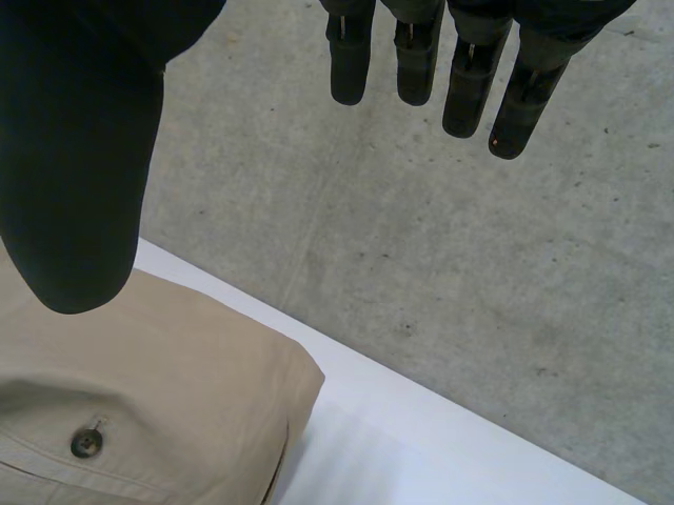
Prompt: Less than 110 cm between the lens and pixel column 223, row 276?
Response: Yes

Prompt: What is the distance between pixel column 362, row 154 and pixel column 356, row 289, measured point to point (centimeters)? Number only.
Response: 21.8

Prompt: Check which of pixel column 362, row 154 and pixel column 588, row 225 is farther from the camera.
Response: pixel column 362, row 154

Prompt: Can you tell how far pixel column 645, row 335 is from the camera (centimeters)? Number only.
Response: 54.7

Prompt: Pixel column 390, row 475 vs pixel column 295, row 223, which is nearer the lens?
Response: pixel column 390, row 475

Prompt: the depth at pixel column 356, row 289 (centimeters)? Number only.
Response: 68.2

